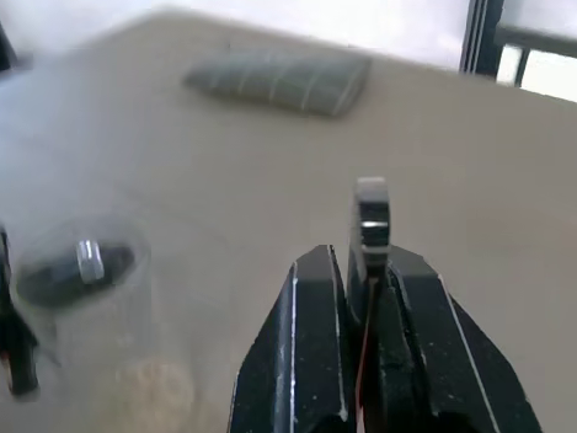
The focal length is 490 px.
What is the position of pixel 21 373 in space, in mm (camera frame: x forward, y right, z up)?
(267, -146, -86)

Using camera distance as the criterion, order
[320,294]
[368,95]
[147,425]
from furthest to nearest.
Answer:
[368,95], [147,425], [320,294]

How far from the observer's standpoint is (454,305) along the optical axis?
2.81 inches

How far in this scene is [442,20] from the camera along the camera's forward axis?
787mm

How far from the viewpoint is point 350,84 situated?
547 millimetres

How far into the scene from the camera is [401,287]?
74 mm

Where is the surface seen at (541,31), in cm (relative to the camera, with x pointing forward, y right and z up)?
(68.4, 36.3, 26.5)

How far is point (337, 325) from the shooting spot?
0.07 meters

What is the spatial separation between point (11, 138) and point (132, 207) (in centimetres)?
23.5

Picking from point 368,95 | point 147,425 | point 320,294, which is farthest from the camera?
point 368,95

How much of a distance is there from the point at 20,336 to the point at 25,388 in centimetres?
3.2

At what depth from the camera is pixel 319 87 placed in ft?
1.78

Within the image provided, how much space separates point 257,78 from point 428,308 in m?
0.53

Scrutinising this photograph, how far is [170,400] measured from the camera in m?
0.30

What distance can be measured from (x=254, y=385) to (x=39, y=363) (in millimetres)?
313

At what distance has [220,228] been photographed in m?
0.42

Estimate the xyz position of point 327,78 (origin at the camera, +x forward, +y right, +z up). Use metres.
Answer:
(0.552, 0.045, 0.157)

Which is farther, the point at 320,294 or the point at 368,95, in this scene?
the point at 368,95

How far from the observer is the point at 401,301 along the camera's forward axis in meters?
0.07
